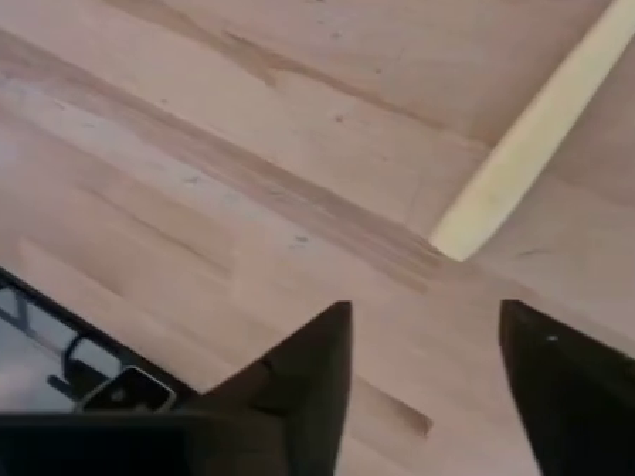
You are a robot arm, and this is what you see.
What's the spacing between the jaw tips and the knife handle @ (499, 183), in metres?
approx. 0.080 m
